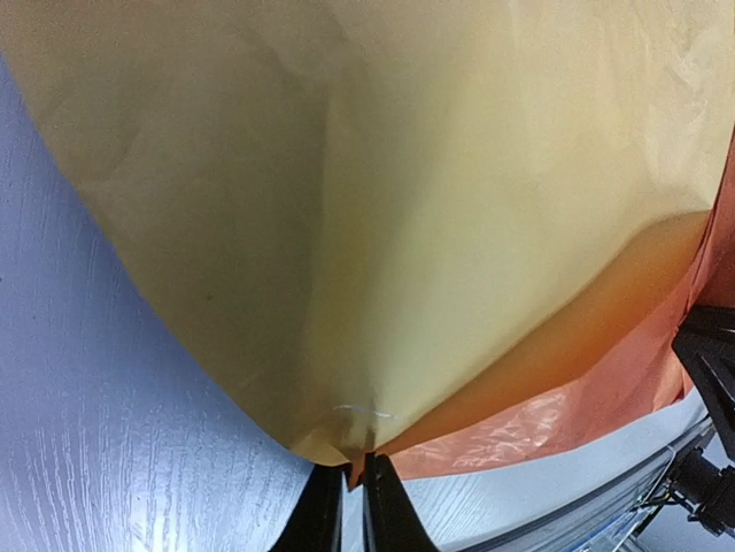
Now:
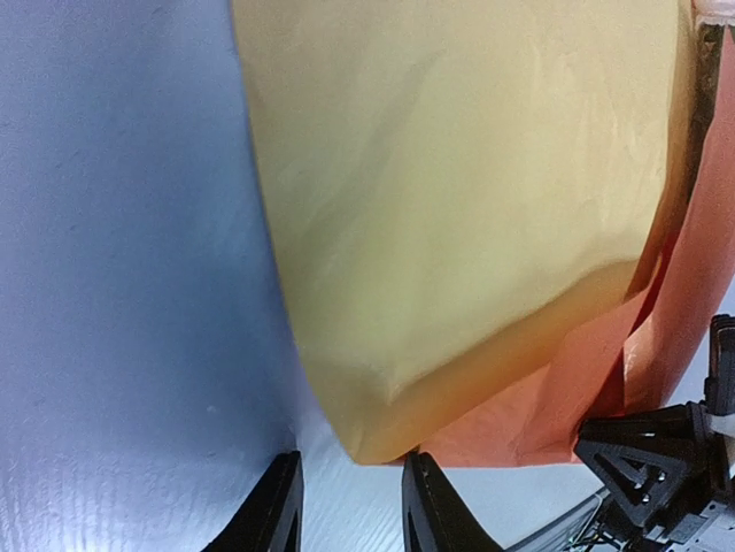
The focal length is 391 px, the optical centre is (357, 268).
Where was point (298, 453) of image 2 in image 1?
on the gripper
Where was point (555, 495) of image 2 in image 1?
[624, 439]
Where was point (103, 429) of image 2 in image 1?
out of view
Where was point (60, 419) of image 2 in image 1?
out of view
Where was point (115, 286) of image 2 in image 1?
out of view
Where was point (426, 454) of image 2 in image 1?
on the gripper
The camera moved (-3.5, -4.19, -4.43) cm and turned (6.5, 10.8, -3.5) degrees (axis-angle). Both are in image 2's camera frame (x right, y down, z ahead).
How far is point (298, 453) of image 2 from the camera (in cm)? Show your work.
In image 1: it moves with the camera, so can't triangulate
Depth by eye ≈ 9.1 cm
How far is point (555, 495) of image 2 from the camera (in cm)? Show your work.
In image 1: (624, 439)
Lens distortion: too large to triangulate
Depth by eye ≈ 27.0 cm
